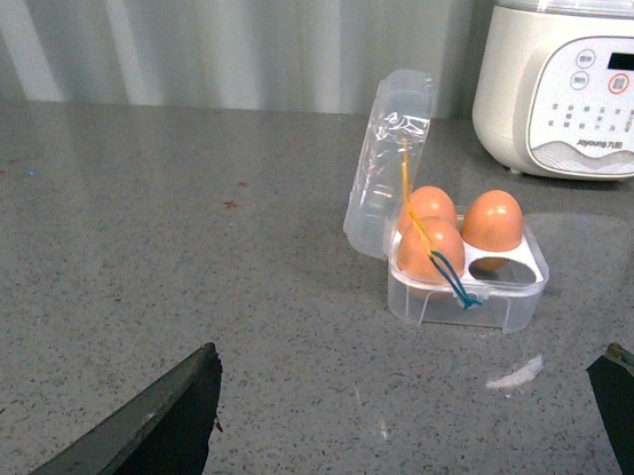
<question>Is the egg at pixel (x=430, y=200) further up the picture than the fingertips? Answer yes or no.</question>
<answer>Yes.</answer>
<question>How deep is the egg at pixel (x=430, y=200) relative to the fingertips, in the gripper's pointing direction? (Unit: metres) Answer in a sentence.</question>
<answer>In the gripper's forward direction, the gap from the tips to the egg at pixel (x=430, y=200) measures 0.206 m.</answer>
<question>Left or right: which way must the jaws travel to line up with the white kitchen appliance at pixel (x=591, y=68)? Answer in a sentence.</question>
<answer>In the photo, the white kitchen appliance at pixel (x=591, y=68) is found to the right of the gripper.</answer>
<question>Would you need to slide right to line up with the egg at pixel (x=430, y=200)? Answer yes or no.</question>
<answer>yes</answer>
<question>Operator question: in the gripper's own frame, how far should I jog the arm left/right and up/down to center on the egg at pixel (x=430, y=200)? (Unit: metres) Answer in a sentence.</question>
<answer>In the end effector's frame, pointing the fingers straight at the egg at pixel (x=430, y=200) calls for a shift of 0.035 m to the right and 0.046 m down.</answer>
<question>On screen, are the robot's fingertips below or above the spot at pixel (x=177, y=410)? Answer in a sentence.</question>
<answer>The robot's fingertips appear above the spot at pixel (x=177, y=410) in the image.</answer>
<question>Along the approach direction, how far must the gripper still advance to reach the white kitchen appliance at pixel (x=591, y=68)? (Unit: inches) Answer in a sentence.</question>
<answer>Looking down the gripper's axis, the fingertips are behind the white kitchen appliance at pixel (x=591, y=68) by 14.5 in.</answer>
